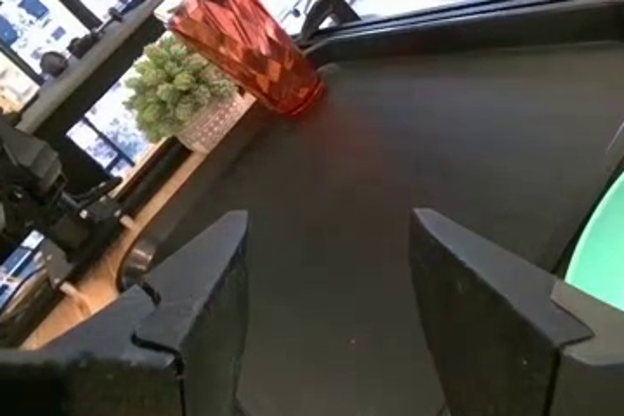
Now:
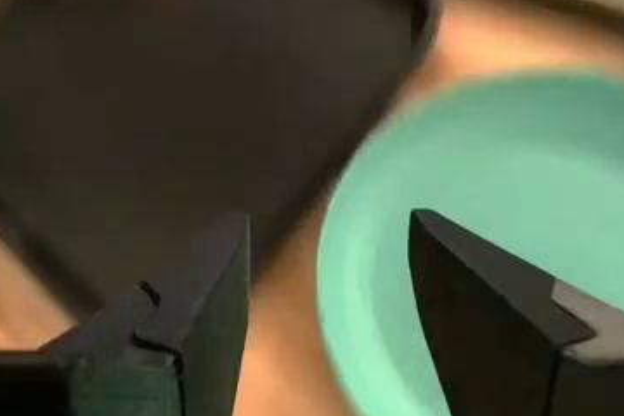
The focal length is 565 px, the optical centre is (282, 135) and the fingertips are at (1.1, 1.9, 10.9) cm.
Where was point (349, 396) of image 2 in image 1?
out of view
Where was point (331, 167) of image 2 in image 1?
[561, 245]
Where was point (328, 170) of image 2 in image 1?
[558, 249]
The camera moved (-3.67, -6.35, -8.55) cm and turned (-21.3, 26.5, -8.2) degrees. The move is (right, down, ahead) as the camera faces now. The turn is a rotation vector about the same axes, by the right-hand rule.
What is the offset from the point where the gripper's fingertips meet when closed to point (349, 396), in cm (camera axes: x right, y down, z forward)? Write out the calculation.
In image 1: out of view, so can't triangulate
Depth ≈ 28.2 cm
Right of the camera = (x − centre x) × depth / focal length = (349 − 282) × 28.2 / 565 = 3.3 cm
Down from the camera = (y − centre y) × depth / focal length = (396 − 135) × 28.2 / 565 = 13.0 cm
From the fingertips = (right, down, depth) − fingertips = (3.3, 13.0, 28.2) − (1.1, 1.9, 10.9) = (2.2, 11.1, 17.3) cm
If I closed now, would that point be between the fingertips? no
